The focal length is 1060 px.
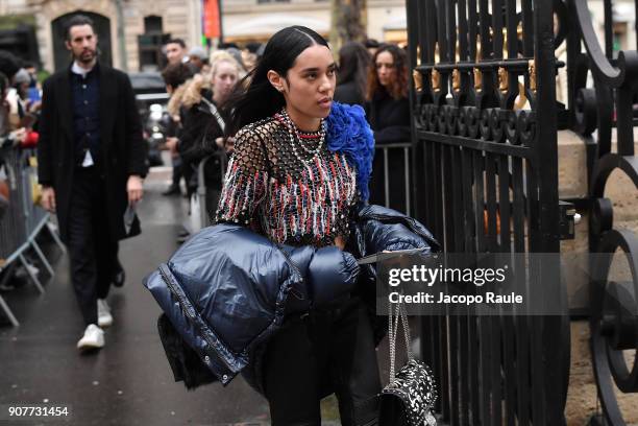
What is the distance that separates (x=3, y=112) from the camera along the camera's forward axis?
8422mm

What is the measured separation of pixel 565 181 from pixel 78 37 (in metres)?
3.82

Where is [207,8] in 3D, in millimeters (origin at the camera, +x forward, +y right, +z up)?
(24938, -2613, 4797)

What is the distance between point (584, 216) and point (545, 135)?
52.3 inches

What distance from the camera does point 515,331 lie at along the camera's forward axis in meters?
3.72

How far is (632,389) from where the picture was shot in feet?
12.9

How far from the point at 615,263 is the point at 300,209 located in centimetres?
140

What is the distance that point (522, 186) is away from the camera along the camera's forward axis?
3561mm

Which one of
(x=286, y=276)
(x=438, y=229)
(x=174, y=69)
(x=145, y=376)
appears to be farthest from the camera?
(x=174, y=69)

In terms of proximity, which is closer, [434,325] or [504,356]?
[504,356]

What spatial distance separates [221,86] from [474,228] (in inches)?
157

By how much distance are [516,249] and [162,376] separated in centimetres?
320

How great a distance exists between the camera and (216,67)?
7.83 metres

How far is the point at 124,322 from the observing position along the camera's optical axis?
7.77m

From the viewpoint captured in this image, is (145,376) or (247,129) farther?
(145,376)

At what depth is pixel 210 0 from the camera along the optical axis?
25.0 metres

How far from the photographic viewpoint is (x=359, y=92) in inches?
305

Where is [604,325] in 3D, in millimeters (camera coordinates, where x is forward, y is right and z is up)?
(4172, 1123, -441)

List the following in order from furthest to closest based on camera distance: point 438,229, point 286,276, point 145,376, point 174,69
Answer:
point 174,69
point 145,376
point 438,229
point 286,276

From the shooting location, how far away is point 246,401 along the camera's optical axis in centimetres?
576

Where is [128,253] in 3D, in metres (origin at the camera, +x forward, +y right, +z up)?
(10.73, -1.93, -0.41)

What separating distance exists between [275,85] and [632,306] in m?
1.55

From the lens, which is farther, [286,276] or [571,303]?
[571,303]
